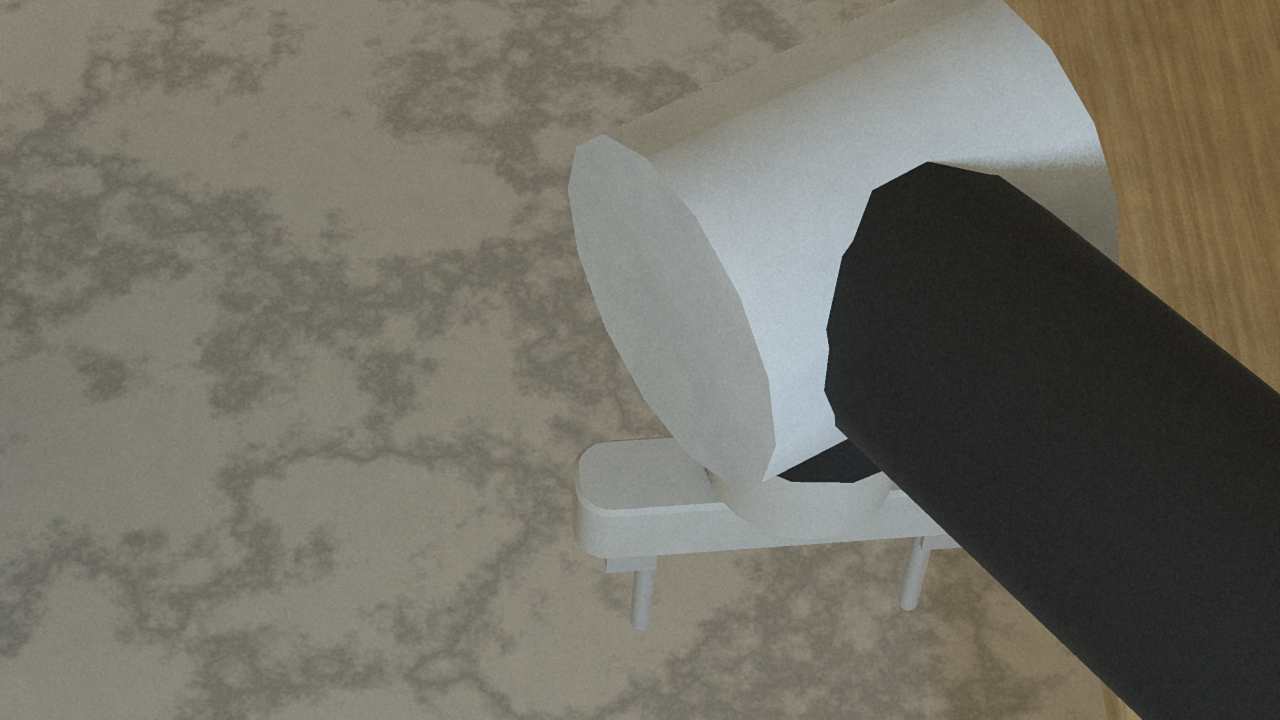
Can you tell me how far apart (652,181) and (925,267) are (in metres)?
0.08

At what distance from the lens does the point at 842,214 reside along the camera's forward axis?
753 mm

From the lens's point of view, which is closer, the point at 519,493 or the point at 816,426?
the point at 816,426

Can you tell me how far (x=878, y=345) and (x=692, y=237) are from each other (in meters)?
0.06

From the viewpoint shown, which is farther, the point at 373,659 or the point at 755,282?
the point at 373,659

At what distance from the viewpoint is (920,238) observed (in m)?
0.74

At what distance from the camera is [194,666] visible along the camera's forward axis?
1.93 meters

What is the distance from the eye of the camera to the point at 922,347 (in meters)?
0.73

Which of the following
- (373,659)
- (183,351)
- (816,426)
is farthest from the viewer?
(183,351)

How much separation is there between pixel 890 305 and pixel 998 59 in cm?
8.7

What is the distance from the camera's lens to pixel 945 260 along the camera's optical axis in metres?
0.73

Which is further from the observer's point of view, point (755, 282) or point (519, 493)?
point (519, 493)

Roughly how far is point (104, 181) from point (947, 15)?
4.919 ft

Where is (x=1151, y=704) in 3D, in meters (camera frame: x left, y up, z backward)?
(-0.120, -0.081, -0.671)

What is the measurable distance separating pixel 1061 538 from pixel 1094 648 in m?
0.03

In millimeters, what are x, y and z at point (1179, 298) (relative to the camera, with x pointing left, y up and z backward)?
(-248, 28, -1316)

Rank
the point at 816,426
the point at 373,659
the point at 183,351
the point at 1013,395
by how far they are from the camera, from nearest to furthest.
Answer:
the point at 1013,395 → the point at 816,426 → the point at 373,659 → the point at 183,351

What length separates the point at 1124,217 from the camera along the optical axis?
53.01 inches

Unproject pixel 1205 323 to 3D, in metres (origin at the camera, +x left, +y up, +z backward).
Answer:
(-0.258, 0.017, -1.306)

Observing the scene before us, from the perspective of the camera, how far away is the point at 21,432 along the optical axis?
2.05m

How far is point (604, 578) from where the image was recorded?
1974mm

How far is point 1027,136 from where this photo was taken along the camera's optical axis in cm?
77.2

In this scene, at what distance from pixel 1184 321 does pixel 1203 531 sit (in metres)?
0.08
